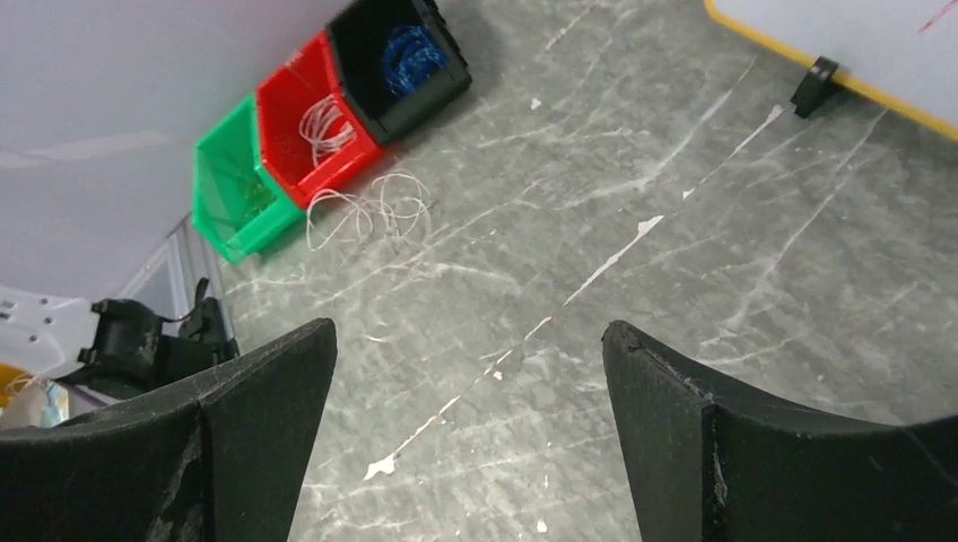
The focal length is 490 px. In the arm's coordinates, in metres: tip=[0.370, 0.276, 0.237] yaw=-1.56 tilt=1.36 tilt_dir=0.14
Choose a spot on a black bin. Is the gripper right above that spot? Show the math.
Black bin: pixel (390, 115)
Going straight down, the gripper lands at: (644, 426)
Gap right in the picture ≈ -0.209 m
Gap up in the picture ≈ 0.320 m
Picture right, in the arm's axes = (cos(yaw), sin(yaw)) = (cos(-1.56), sin(-1.56)) = (0.011, -1.000)
Picture up, in the arm's axes = (-sin(yaw), cos(yaw)) = (1.000, 0.011)
Move = gap right * picture right + gap up * picture up = -0.209 * (0.011, -1.000) + 0.320 * (1.000, 0.011) = (0.318, 0.213) m
New position = tip + move = (0.370, 0.276) + (0.318, 0.213) = (0.688, 0.489) m
Length of the move = sqrt(0.318^2 + 0.213^2) = 0.383 m
Lined up (within 0.02 m)? 0.383 >= 0.02, so no
